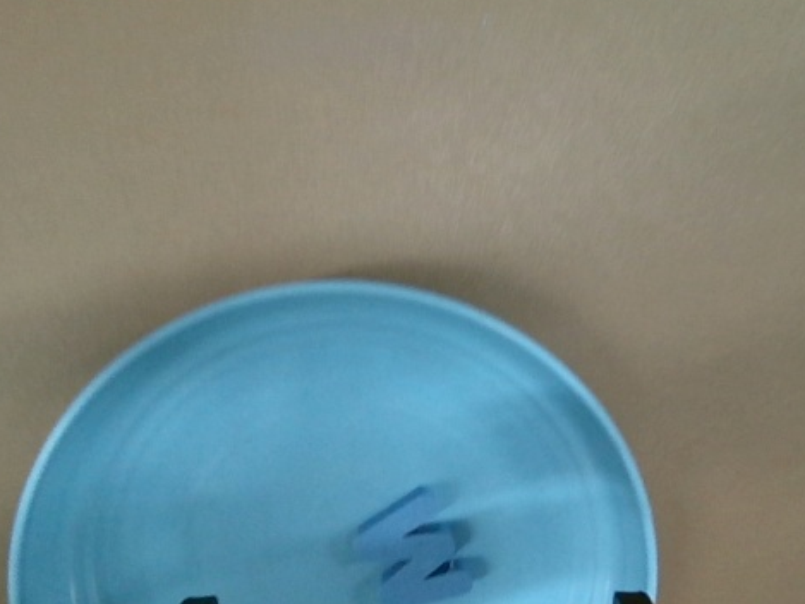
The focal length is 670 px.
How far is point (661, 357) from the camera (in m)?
0.225
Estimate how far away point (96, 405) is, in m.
0.190
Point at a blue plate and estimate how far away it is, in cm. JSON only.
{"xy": [220, 465], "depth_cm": 21.0}
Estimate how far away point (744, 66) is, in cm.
21.1
